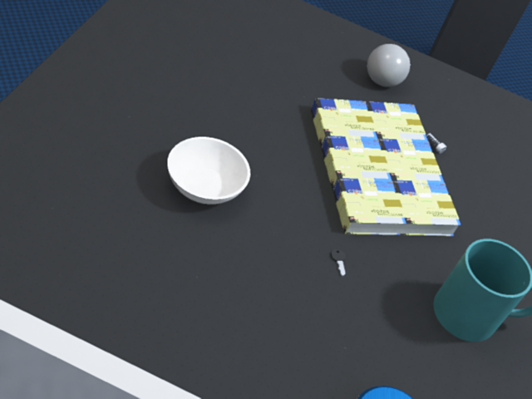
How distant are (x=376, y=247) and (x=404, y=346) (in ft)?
0.485

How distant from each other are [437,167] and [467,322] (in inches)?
10.49

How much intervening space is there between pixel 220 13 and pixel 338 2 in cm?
147.4

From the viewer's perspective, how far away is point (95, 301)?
0.906 m

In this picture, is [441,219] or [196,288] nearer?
[196,288]

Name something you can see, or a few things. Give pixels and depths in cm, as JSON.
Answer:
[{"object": "book", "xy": [382, 169], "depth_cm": 112.1}, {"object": "ball", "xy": [388, 65], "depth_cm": 123.5}]

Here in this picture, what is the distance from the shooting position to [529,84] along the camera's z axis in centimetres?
265.3

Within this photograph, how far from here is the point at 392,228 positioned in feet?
3.509

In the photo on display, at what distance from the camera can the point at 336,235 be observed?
1.054m

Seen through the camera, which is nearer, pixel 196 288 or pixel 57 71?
pixel 196 288

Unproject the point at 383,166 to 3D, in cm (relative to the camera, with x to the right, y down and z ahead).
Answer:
(16.4, -4.6, 112.5)

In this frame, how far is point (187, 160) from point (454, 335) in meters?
0.407

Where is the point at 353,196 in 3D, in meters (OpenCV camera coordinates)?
(0.117, -0.004, 1.073)

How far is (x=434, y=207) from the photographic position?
3.593ft

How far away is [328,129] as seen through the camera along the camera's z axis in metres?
1.149

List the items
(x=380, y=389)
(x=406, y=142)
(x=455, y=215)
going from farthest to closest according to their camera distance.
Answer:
(x=406, y=142)
(x=455, y=215)
(x=380, y=389)

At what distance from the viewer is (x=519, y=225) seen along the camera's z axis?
3.763ft

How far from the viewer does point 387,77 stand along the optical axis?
1.244 m
